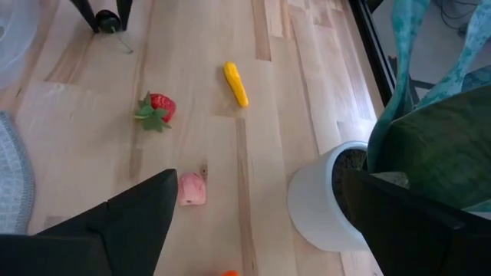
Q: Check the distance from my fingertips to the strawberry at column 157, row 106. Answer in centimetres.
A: 16.7
